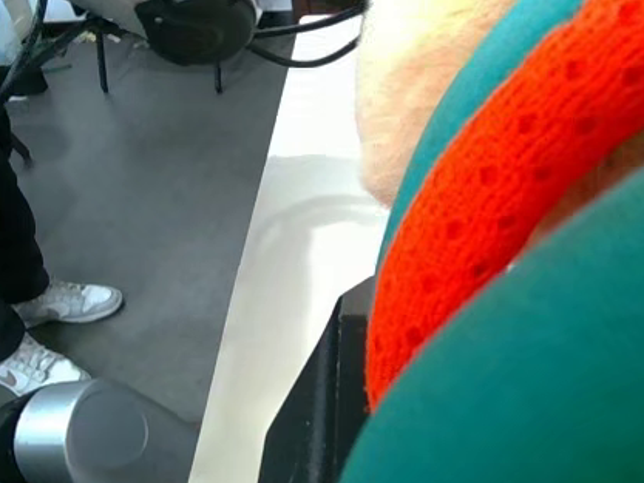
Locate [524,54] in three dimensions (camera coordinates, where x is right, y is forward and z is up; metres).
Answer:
(0.018, 0.054, 0.017)

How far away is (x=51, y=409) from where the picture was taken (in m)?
0.374

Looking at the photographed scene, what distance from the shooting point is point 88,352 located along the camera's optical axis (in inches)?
41.49

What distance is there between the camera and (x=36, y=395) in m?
0.387

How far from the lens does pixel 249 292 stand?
0.363 metres

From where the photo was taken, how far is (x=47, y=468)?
0.361 metres

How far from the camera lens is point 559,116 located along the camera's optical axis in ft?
0.176

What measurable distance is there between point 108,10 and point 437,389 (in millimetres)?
340

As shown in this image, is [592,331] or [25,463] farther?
[25,463]

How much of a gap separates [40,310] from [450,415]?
3.763ft

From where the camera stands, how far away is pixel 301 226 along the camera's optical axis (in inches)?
15.70

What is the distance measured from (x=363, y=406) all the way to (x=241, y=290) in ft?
1.003

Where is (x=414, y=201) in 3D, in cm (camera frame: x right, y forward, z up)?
(0.9, 6.0, 0.4)

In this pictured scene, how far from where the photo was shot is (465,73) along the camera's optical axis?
0.058 metres

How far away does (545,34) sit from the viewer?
5.3cm

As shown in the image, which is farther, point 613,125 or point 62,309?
point 62,309

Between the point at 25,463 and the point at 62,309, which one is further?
the point at 62,309

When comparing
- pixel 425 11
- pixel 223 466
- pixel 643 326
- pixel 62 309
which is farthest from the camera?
pixel 62 309

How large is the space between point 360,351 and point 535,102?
3.1 cm

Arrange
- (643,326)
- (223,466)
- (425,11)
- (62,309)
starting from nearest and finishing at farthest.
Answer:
(643,326)
(425,11)
(223,466)
(62,309)

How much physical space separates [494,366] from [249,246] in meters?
0.341

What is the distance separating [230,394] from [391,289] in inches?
10.75

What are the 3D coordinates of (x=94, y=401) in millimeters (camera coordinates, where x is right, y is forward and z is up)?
(-140, 386, -100)
